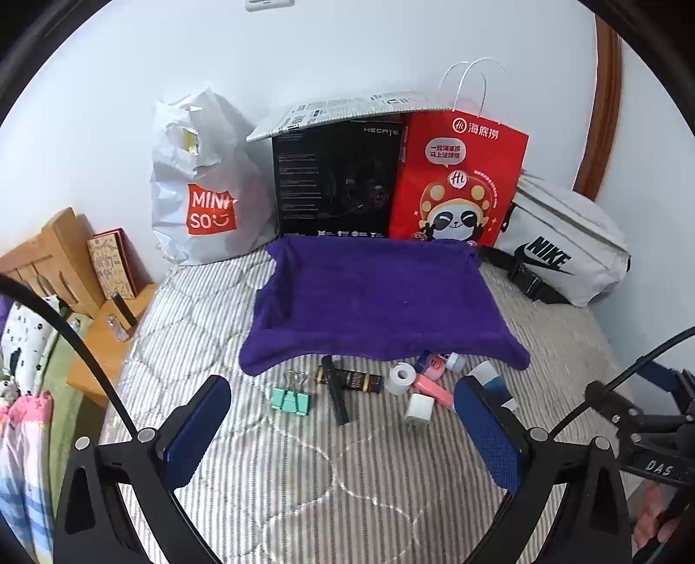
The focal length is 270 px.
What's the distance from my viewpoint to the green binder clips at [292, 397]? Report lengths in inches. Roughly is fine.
Roughly 11 inches
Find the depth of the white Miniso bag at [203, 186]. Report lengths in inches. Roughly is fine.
Roughly 12 inches
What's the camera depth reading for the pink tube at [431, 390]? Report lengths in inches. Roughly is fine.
Roughly 12 inches
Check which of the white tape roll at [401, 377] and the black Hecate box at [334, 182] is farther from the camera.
The black Hecate box
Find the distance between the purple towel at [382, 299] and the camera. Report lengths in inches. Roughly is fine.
Roughly 16 inches
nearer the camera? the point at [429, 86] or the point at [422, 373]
The point at [422, 373]
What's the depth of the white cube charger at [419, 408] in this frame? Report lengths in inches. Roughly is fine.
Roughly 10 inches
